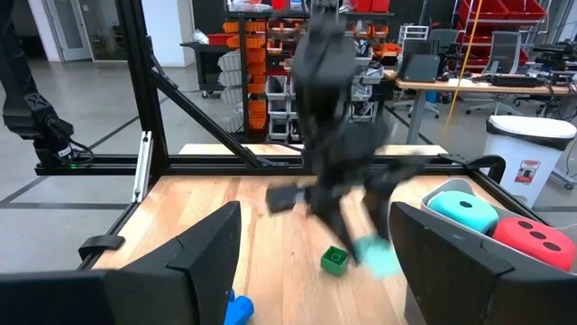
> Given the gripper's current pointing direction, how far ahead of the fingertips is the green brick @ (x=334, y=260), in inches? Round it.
10 in
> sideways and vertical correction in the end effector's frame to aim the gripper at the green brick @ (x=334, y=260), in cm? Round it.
5 cm to the right, 22 cm down
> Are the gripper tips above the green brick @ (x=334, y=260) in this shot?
yes
